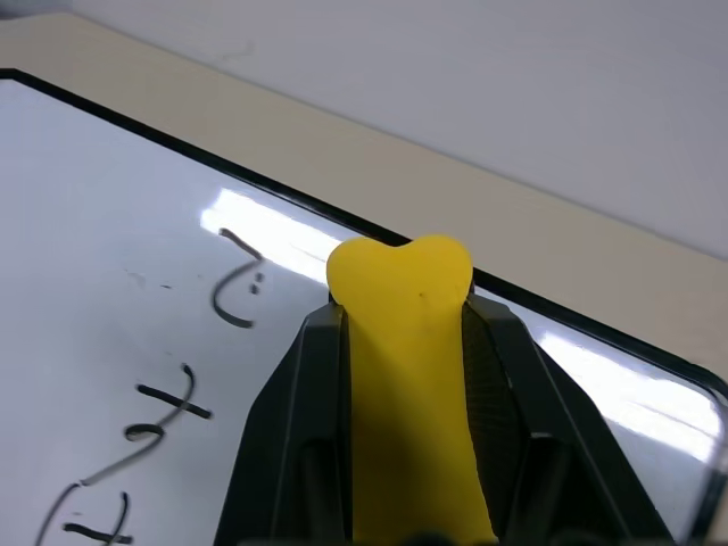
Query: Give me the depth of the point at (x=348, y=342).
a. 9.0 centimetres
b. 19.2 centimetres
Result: a
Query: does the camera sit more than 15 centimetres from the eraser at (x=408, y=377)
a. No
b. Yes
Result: a
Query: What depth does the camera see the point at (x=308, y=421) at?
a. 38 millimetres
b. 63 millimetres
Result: b
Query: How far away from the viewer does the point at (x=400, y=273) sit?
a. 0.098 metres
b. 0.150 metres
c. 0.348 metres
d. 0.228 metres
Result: a
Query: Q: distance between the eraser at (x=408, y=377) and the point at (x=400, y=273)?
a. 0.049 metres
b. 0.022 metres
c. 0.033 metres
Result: b
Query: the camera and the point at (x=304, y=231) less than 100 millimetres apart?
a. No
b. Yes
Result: a
